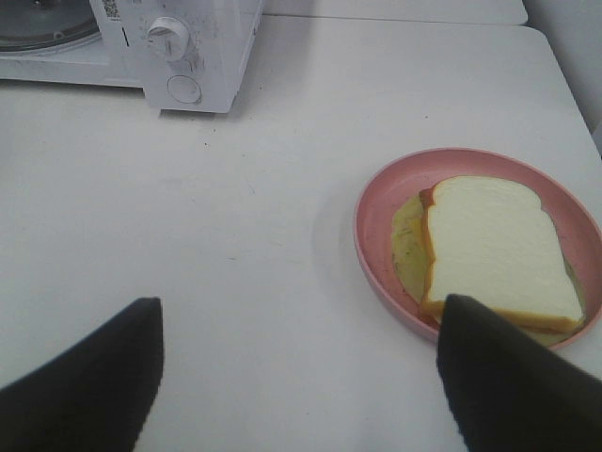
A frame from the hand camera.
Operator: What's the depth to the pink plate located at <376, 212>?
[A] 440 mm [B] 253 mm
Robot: [A]
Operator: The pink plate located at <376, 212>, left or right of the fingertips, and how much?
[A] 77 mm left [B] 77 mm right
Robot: [B]
